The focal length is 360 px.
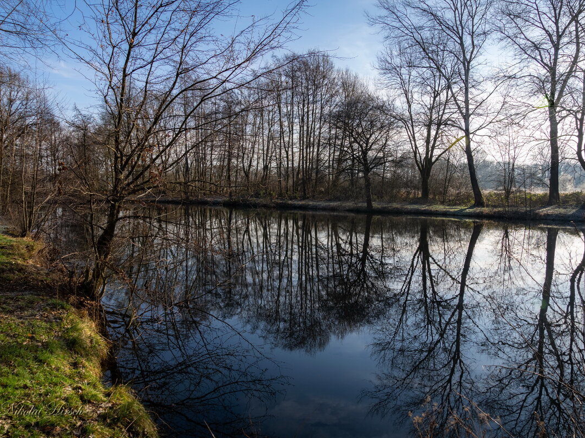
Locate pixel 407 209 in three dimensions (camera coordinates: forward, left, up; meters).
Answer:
(23.78, -7.54, 0.63)

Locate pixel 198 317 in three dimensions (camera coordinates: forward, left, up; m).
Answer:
(6.20, 1.60, -1.68)

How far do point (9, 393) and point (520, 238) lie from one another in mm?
15111

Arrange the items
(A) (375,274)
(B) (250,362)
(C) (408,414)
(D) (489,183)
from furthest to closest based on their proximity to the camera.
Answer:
(D) (489,183) → (A) (375,274) → (B) (250,362) → (C) (408,414)

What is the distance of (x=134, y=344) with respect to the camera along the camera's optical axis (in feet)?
17.0

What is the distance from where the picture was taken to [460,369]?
4.53 m

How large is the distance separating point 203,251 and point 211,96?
2.15m

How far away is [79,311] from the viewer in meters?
5.35

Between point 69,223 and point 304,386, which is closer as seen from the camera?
point 304,386

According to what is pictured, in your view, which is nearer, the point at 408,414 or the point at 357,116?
the point at 408,414

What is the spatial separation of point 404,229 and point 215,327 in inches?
509

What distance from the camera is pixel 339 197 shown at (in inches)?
1172

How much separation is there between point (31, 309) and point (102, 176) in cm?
207

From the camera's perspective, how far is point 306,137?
34137mm

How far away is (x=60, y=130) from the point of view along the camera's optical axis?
29.8ft

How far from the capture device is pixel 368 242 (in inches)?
533

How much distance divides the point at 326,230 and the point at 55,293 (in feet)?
40.4

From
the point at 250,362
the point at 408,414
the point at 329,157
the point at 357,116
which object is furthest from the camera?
the point at 329,157

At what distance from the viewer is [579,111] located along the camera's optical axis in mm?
14998

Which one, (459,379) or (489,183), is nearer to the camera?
(459,379)

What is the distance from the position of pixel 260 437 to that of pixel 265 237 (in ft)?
39.0

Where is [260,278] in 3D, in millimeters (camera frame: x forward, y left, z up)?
(8805, 764, -1450)

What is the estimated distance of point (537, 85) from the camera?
17507mm
